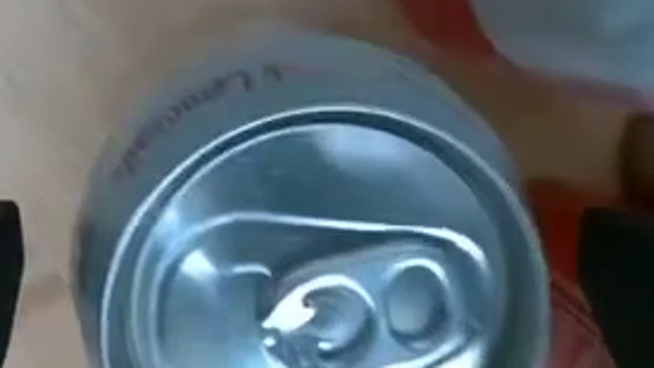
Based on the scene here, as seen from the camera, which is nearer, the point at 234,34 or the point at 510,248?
the point at 510,248

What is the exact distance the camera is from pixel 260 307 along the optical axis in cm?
9.3

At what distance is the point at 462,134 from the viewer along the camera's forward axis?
0.093 metres

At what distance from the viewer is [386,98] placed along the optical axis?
0.297 feet

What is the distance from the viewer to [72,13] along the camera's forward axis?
7.63 inches

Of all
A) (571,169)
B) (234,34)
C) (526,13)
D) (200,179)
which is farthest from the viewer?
(571,169)

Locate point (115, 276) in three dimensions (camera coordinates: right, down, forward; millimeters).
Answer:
(-25, 11, 88)

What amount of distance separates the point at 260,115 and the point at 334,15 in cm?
12.6

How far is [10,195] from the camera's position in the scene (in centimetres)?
20.4

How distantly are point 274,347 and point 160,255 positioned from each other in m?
0.017

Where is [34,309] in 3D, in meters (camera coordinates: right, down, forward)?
(-0.098, 0.042, 0.253)

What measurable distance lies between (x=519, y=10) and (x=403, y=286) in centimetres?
6.1

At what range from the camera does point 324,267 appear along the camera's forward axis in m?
0.092

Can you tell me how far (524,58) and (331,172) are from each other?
6.9 cm

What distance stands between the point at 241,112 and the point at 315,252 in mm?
19

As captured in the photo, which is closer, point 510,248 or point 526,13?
point 510,248

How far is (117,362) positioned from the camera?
90mm

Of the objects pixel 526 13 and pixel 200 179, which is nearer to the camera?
pixel 200 179

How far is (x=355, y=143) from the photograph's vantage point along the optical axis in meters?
0.091

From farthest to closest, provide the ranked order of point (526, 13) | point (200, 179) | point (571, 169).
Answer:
point (571, 169) → point (526, 13) → point (200, 179)

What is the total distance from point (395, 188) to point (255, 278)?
0.065 feet

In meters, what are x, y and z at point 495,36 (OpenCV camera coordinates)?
(0.033, -0.029, 0.151)

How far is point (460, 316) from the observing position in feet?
0.325
